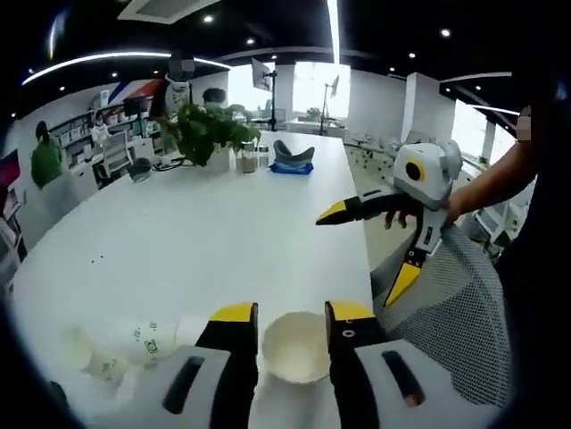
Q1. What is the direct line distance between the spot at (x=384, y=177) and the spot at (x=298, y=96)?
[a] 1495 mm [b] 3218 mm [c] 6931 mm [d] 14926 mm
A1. [b]

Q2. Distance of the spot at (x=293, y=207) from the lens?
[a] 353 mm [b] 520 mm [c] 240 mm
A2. [b]

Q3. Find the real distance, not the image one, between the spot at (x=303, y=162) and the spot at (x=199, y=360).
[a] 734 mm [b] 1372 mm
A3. [a]

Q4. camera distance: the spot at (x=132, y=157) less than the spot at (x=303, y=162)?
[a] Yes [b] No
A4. [b]

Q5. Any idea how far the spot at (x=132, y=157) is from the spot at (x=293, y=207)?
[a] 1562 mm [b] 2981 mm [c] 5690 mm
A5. [b]

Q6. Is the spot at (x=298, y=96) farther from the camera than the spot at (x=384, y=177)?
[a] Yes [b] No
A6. [a]

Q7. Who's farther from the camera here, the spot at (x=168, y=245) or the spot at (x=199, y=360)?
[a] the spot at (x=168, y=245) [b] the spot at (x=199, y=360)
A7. [a]

